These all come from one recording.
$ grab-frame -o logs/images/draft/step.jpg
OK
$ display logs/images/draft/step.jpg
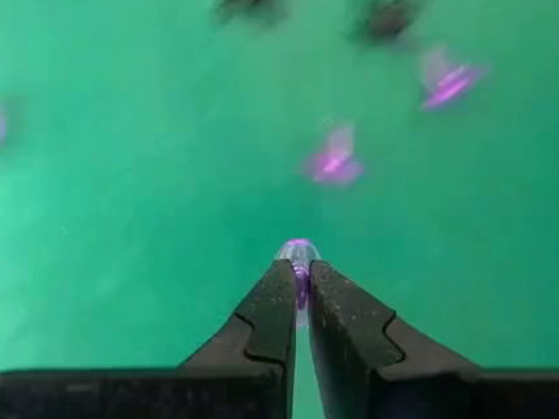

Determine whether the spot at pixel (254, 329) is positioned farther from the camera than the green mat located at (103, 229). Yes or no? No.
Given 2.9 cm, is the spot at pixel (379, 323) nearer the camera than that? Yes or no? No.
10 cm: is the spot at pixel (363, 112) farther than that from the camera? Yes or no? Yes.
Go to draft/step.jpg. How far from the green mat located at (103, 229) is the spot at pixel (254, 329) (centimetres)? 12.5
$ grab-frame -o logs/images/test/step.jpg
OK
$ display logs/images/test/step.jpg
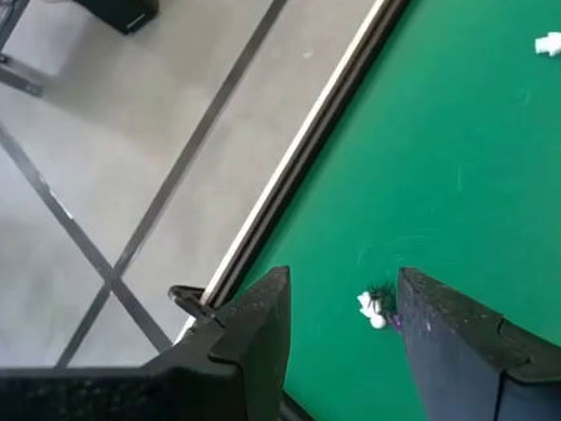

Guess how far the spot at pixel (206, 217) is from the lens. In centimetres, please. 163.7
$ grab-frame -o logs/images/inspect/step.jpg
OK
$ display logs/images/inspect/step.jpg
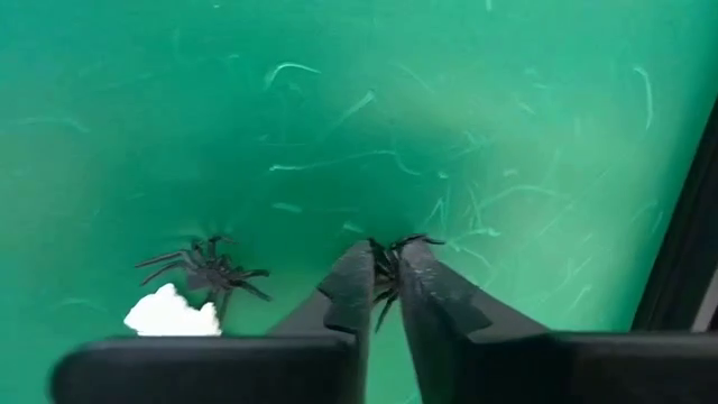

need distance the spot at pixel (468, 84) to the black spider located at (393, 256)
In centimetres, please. 5.2
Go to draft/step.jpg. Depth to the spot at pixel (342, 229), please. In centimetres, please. 17.6
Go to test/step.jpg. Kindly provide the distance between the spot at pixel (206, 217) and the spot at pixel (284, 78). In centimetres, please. 62.9
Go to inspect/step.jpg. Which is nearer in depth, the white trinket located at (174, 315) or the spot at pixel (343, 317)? spot at pixel (343, 317)
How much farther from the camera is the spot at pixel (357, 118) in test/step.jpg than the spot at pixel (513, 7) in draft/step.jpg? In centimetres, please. 26.4
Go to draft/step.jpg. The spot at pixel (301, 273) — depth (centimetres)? 9.8
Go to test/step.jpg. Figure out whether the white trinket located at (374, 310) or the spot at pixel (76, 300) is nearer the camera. white trinket located at (374, 310)
